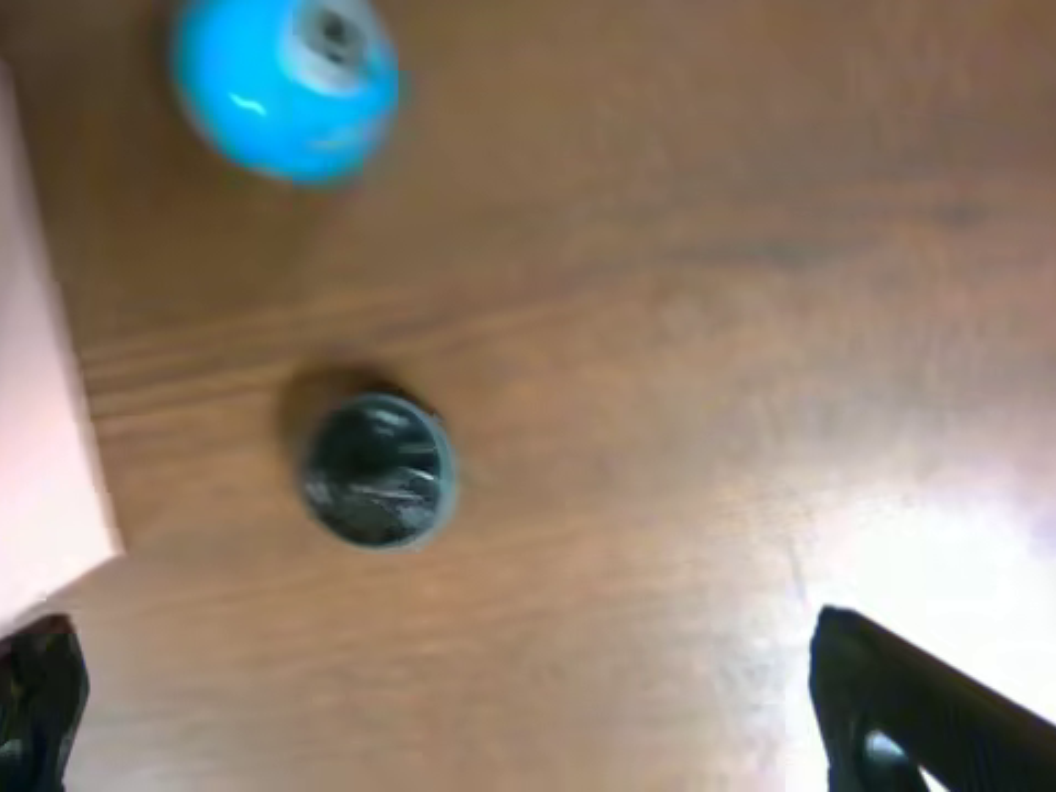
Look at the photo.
How wide is the dark round disc at (x=379, y=467) where the fingers would close on it? Reply in plain English. -> It measures about 5.0 cm.
I want to know how far the blue ball at (x=287, y=82) is from the camera. Reply in plain English. -> 18.6 cm or so.
Distance of the dark round disc at (x=379, y=467) relative to the blue ball at (x=287, y=82)? Reply in plain English. -> About 11.6 cm, straight-line.
